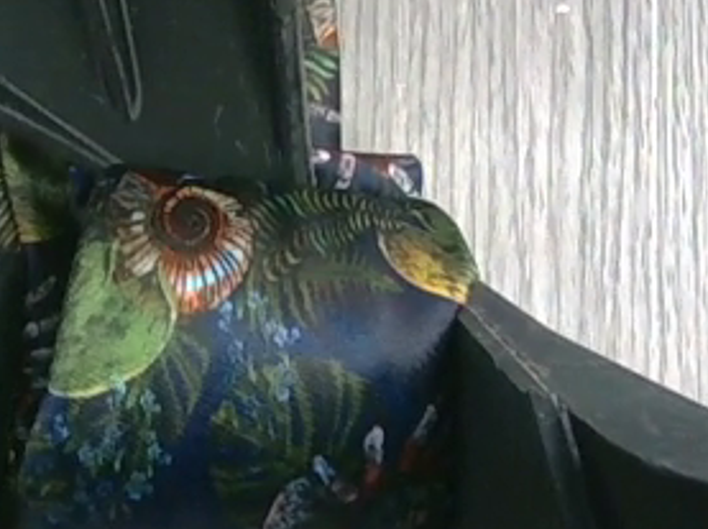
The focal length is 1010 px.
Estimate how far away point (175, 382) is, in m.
0.114
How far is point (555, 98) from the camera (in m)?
0.180
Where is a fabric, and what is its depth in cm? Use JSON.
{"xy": [241, 392], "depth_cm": 11.4}
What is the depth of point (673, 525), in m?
0.061
